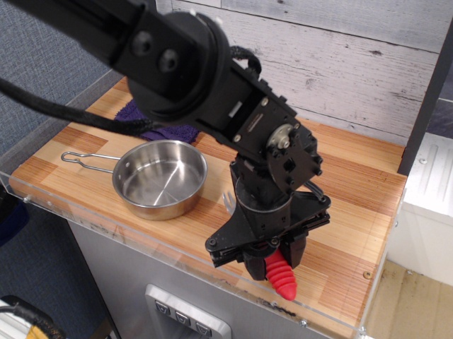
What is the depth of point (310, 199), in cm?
33.5
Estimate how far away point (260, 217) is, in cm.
29.7
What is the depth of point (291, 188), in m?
0.270
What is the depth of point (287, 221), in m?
0.315
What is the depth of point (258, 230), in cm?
30.9
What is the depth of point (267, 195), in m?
0.272
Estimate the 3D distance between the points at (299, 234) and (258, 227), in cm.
4.5
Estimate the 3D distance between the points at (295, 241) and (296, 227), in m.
0.010
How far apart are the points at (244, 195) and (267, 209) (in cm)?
1.9
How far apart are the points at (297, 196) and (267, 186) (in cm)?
8.0
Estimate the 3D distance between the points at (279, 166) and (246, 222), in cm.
9.7
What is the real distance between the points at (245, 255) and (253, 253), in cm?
0.6
